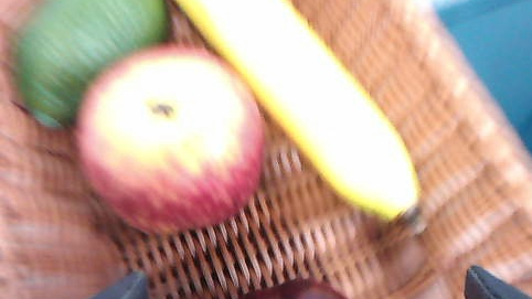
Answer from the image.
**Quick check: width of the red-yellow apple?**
6.7 cm

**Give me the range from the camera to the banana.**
21.3 cm

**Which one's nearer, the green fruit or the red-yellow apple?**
the red-yellow apple

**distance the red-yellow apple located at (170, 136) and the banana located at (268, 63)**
6.0 cm

